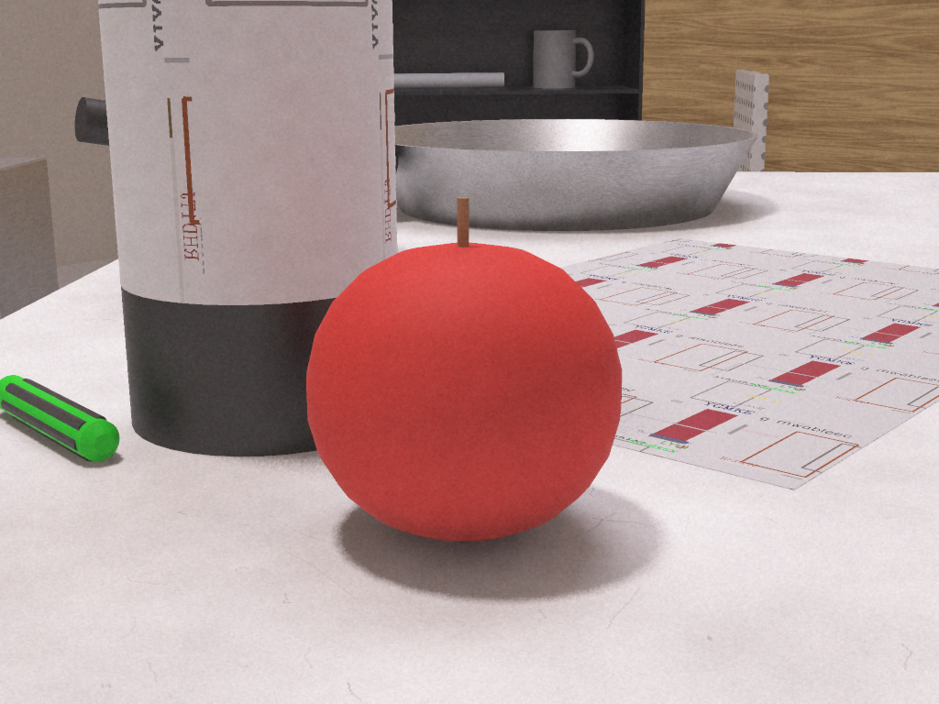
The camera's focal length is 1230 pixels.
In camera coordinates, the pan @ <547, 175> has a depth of 644 mm.
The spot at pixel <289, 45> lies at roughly 294 mm from the camera.
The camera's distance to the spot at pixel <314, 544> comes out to 263 mm.
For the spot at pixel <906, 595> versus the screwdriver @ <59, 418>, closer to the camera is the spot at pixel <906, 595>.
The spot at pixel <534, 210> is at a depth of 661 mm.
